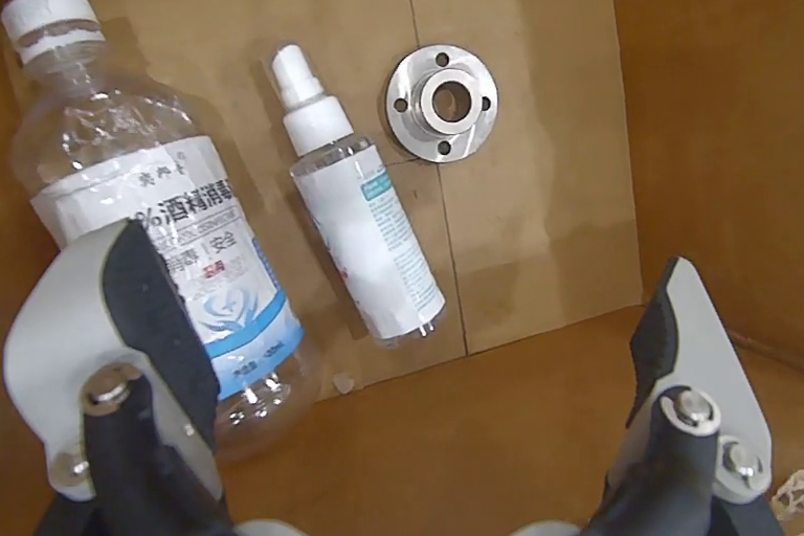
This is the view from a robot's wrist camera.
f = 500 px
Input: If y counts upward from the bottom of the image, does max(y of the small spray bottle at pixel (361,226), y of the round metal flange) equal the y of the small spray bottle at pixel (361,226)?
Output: no
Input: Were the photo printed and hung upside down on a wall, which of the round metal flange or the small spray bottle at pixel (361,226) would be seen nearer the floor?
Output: the round metal flange
